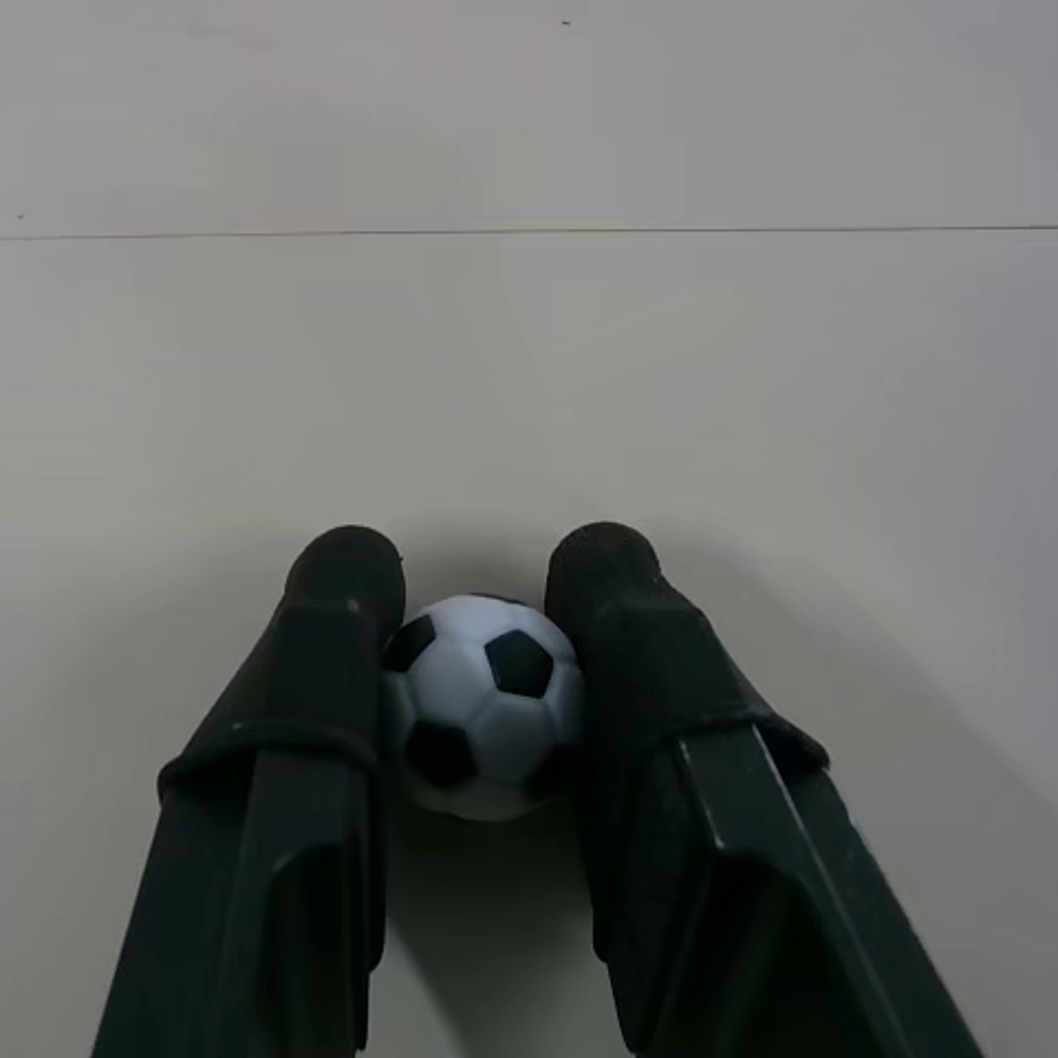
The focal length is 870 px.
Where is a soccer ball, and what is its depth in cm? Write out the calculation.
Pixel: (483, 684)
Edges: (481, 596), (481, 821)
Size in pixels = 821 - 596 = 225 px
True size ≈ 2.0 cm
Distance = focal length * true size / size in pixels = 870 * 2.0 / 225 = 7.7 cm
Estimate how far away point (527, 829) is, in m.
0.09
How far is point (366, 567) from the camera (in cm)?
8.4
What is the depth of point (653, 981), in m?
0.06
